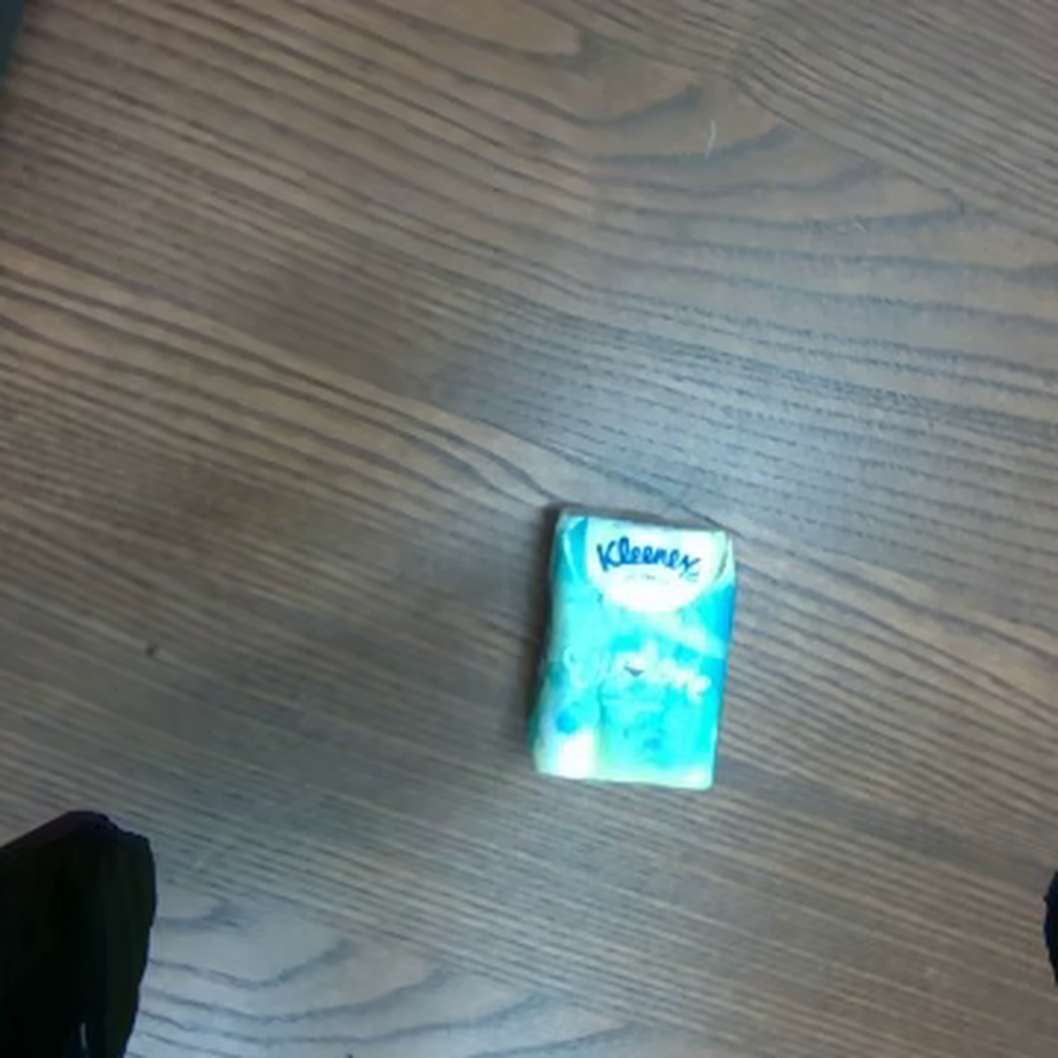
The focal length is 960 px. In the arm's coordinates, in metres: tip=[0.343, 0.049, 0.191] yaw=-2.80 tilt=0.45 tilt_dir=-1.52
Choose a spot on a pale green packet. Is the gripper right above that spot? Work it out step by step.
Pale green packet: pixel (630, 695)
Spot straight below the gripper: (496, 624)
Gap right in the image ≈ 0.035 m
Gap up in the image ≈ -0.017 m
Image right, in the arm's axes = (cos(yaw), sin(yaw)) = (cos(-2.80), sin(-2.80)) = (-0.942, -0.335)
Image up, in the arm's axes = (-sin(yaw), cos(yaw)) = (0.335, -0.942)
Move = gap right · image right + gap up · image up = 0.035 · (-0.942, -0.335) + (-0.017) · (0.335, -0.942) = (-0.039, 0.004) m
Goal = tip + move = (0.343, 0.049) + (-0.039, 0.004) = (0.304, 0.053) m
Distance to move = √((-0.039)² + 0.004²) = 0.039 m
Lined up (within 0.02 m)? 0.039 ≥ 0.02, so no
